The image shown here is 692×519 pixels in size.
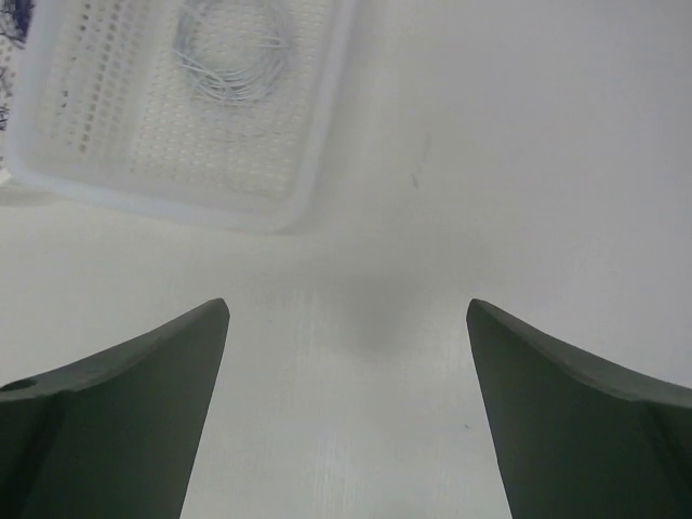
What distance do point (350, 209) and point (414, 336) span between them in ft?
0.485

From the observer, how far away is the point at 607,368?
0.296ft

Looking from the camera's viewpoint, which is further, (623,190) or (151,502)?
(623,190)

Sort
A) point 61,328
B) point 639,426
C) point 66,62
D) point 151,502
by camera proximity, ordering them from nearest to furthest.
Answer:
point 639,426, point 151,502, point 66,62, point 61,328

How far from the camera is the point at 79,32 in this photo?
0.400 metres

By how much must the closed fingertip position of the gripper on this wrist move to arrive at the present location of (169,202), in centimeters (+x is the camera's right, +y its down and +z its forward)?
(-15.2, -6.5, 19.6)

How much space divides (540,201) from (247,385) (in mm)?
357

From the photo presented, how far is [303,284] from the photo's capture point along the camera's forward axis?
436mm

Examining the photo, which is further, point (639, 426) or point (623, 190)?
point (623, 190)

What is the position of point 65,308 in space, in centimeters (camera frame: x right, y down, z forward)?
(-31.0, 5.2, 44.1)

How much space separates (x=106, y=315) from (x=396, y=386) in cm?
31.3

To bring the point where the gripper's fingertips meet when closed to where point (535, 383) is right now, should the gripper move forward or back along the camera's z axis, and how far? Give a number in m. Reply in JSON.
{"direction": "back", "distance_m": 0.052}

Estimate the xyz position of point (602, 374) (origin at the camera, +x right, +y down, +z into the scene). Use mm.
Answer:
(50, 23, 85)

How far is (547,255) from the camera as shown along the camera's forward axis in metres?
0.432

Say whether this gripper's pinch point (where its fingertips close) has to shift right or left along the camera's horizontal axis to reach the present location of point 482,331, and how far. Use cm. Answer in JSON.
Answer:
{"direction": "right", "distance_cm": 4.3}

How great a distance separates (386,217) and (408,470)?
0.252m

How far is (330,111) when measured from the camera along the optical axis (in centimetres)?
45.8

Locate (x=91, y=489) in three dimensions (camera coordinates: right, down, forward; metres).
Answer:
(-0.047, 0.041, 0.074)

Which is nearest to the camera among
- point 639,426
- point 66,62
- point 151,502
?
point 639,426

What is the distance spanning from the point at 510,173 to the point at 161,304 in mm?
394

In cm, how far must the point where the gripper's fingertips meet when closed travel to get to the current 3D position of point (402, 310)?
28.5

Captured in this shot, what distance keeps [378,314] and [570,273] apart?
199 millimetres

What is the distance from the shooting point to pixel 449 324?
42.4cm

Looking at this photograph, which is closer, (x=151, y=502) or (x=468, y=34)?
(x=151, y=502)

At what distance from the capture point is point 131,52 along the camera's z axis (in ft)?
1.490

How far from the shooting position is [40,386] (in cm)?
7.2

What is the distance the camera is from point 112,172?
1.469 feet
